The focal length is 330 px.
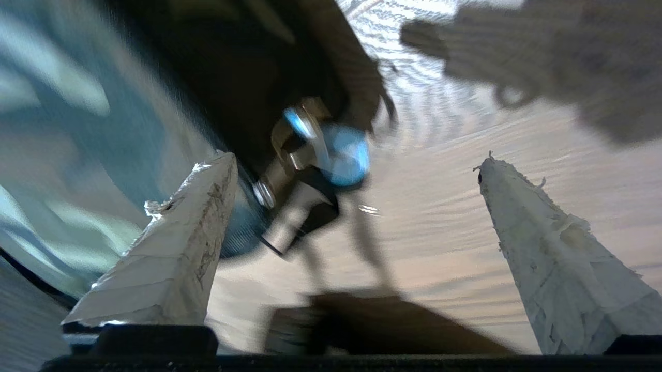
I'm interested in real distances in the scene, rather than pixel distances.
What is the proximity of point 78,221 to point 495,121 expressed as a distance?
361 mm

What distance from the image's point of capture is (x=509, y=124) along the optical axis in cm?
28.6

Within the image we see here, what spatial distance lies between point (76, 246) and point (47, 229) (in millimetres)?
29

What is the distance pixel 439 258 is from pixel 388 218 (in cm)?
7.8

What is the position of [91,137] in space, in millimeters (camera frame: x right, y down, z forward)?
(-154, -32, 211)

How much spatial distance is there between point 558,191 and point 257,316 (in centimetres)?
51.0

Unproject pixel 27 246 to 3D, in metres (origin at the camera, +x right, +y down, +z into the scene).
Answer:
(-0.286, 0.055, 0.309)

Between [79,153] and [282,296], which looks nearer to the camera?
[79,153]

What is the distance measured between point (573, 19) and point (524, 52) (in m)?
0.04

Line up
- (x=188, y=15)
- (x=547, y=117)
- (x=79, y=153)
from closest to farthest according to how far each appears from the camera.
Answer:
1. (x=188, y=15)
2. (x=79, y=153)
3. (x=547, y=117)

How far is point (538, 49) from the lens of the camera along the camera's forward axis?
0.822 ft

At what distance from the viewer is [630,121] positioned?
0.26 m

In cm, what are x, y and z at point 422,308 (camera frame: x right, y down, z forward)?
(12.2, 16.4, 44.9)

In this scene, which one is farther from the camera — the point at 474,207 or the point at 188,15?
the point at 474,207

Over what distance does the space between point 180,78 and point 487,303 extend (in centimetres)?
40.9

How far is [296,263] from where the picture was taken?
485 mm

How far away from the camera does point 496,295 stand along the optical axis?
1.294 ft

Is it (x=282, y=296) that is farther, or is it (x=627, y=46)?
(x=282, y=296)

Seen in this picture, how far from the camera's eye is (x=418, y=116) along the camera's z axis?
30.9cm

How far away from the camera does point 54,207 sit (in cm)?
27.0

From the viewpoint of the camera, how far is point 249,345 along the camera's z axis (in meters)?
0.68

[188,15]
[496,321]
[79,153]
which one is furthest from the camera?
[496,321]

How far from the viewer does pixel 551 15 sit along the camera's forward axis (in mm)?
237
